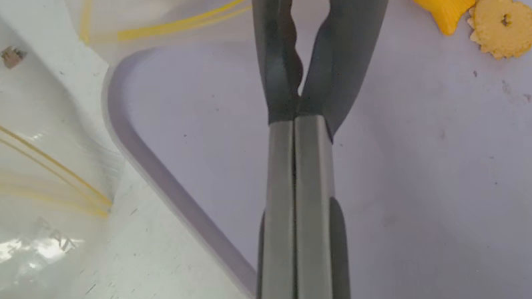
Q: Would the test x < width / 2 evaluate to true for the orange cookie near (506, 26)?
A: No.
Q: Is a left pan the correct fix for the orange cookie being off-centre?
A: No.
